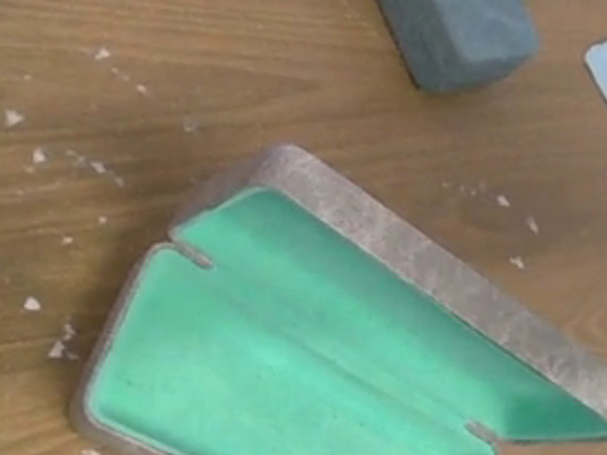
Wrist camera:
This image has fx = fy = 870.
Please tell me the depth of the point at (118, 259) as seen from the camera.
0.288 m

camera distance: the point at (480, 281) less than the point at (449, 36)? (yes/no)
yes

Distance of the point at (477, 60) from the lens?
0.395 m

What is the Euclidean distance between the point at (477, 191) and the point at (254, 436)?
0.179 m

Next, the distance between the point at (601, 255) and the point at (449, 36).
0.151 m

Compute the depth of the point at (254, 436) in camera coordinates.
0.292 m

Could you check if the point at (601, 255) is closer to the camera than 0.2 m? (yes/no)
no

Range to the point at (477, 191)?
0.412 m

